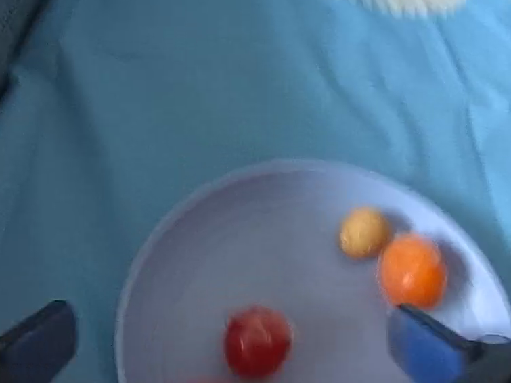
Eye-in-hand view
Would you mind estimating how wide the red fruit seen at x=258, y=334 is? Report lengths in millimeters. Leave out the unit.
30
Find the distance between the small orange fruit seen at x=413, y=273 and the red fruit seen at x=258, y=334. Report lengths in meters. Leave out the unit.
0.09
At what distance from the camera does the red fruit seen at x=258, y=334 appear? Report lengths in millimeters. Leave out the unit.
211
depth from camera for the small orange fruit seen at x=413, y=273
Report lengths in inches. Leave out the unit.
9
